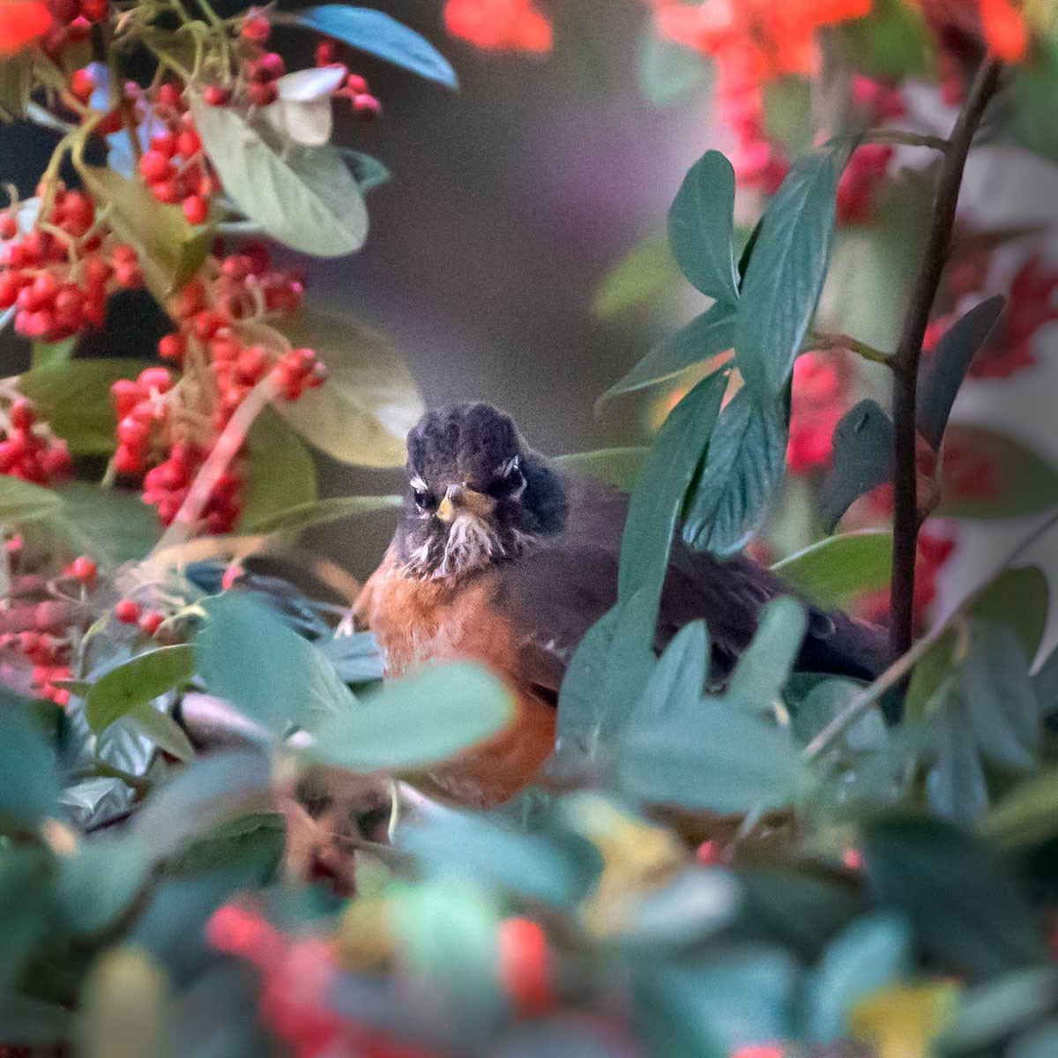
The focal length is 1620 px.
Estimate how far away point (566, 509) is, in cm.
55.5
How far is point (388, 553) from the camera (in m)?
0.574
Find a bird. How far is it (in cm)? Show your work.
Position in the image: (544, 588)
Opposite edges: (387, 550), (878, 668)
Apparent size = √((878 - 387)² + (668 - 550)²) = 505 px
Real size ≈ 16.5 cm
Distance from the camera = focal length · real size / apparent size = 1620 · 16.5 / 505 = 52.9 cm
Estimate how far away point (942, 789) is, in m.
0.306
